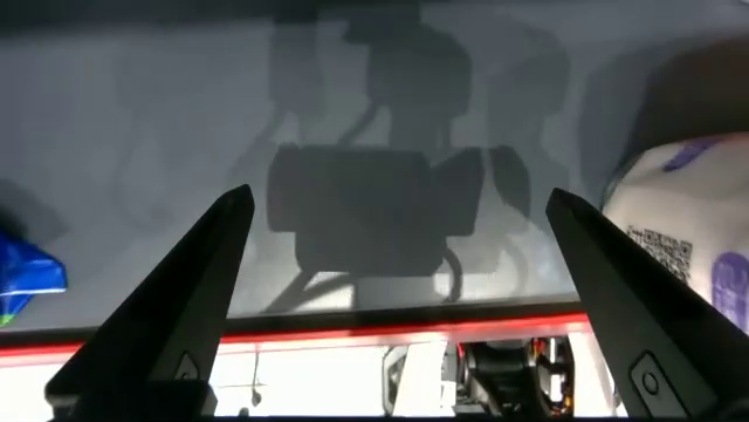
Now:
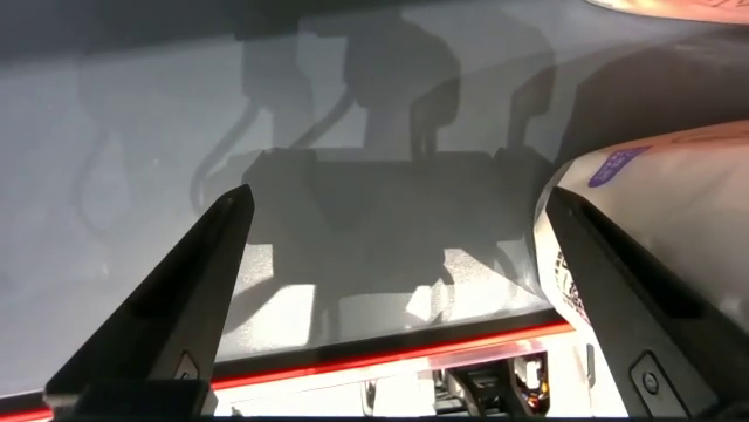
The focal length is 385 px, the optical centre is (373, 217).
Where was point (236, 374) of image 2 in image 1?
[364, 318]
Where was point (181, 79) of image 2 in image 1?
[350, 40]
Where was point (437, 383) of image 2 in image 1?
[458, 387]
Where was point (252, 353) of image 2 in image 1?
[380, 300]
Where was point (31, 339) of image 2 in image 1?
hidden
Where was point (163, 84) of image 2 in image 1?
[332, 44]
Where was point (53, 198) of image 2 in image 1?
[223, 139]
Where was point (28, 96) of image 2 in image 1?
[215, 46]
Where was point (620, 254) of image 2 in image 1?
on the gripper
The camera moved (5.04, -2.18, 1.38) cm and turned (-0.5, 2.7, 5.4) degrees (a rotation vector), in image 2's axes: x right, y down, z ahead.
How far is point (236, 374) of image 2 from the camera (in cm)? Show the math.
In image 1: (364, 318)
Lens distortion: small
With the camera's turn undone = (364, 318) rotated by (0.5, -2.7, -5.4) degrees = (355, 316)
Shift in x = 355 - 236 = 119 px
Pixels from centre = 355 - 373 = -18 px
Depth = (focal length * move right - pixels from centre * move ahead) / shift = (385 * 5.04 - (-18) * 1.38) / 119 = (1940.4 - (-24.84)) / 119 = 1965.24 / 119 = 16.5 cm
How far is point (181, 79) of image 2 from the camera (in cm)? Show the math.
In image 1: (350, 40)
Lens distortion: small
With the camera's turn undone = (350, 40) rotated by (0.5, -2.7, -5.4) degrees = (315, 39)
Shift in x = 315 - 181 = 134 px
Pixels from centre = 315 - 373 = -58 px
Depth = (focal length * move right - pixels from centre * move ahead) / shift = (385 * 5.04 - (-58) * 1.38) / 134 = (1940.4 - (-80.04)) / 134 = 2020.44 / 134 = 15.1 cm
